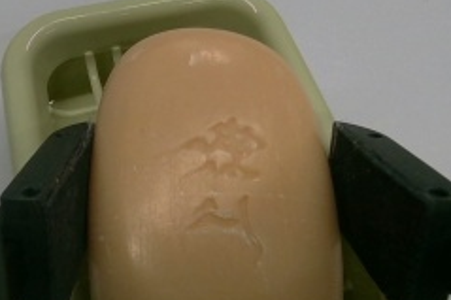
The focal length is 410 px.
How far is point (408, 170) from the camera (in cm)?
7.4
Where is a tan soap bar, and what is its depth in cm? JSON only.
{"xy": [216, 261], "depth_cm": 7.4}
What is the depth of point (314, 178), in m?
0.084
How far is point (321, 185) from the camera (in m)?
0.085
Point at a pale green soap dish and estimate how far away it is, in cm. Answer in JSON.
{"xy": [65, 50], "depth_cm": 12.3}
